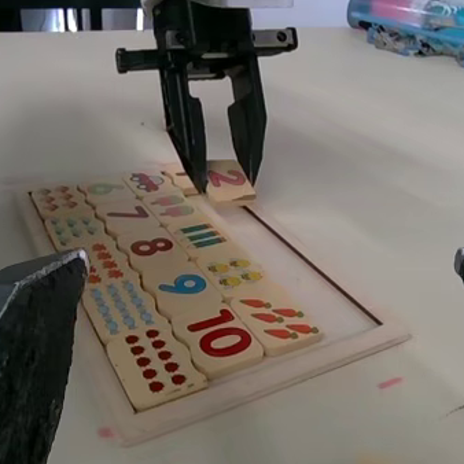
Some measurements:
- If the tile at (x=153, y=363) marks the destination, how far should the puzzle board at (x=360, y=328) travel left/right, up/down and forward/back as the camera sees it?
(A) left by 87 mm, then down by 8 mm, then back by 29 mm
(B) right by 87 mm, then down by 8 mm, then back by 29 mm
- A
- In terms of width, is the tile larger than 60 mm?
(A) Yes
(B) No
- B
